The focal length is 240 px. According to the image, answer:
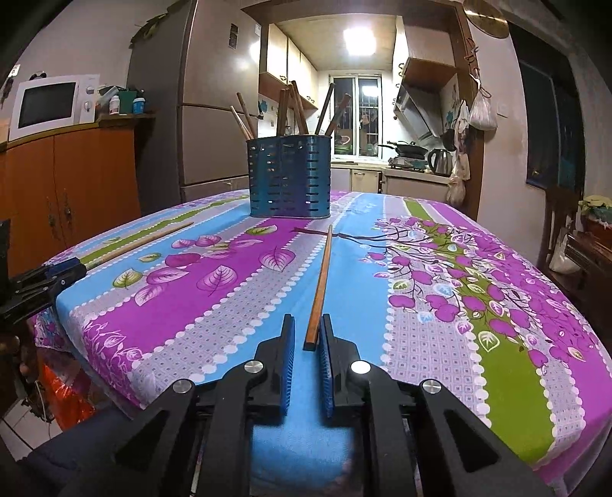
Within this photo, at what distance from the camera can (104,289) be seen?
17.2cm

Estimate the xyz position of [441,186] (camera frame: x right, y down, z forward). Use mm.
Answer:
(926, -504, 1345)

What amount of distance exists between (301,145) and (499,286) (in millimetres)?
335

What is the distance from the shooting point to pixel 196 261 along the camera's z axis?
23.3 centimetres

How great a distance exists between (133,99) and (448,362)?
4.115ft

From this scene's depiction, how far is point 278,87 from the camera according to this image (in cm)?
196.3

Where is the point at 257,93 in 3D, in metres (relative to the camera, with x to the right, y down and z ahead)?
(-0.275, -0.979, 1.106)

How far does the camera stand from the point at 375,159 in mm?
3154

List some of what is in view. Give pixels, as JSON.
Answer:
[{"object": "microwave", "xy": [48, 103]}]

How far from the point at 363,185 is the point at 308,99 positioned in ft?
4.487

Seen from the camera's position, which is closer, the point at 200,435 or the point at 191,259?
the point at 200,435

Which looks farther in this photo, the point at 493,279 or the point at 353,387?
the point at 493,279

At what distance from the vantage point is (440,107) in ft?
5.167

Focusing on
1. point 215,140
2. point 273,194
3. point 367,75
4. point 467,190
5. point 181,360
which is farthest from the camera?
point 367,75

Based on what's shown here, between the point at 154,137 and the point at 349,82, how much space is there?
322.1 cm

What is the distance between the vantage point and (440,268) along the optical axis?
0.204 meters

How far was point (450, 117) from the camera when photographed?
4.586 ft

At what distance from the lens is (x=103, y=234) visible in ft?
1.227
